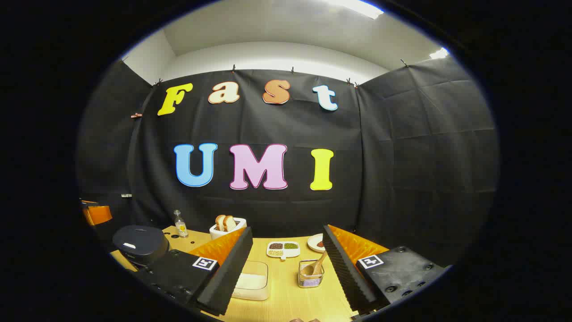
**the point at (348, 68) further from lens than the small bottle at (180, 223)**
Yes

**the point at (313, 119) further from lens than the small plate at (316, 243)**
Yes

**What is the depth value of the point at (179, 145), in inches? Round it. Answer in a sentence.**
In this image, the depth of the point at (179, 145) is roughly 30in.

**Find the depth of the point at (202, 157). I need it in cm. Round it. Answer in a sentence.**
From where the picture was taken, the point at (202, 157) is about 79cm away.

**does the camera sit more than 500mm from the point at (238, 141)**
Yes

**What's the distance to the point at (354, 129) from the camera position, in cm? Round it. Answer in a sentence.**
From the viewpoint of this photo, the point at (354, 129) is 110cm away.

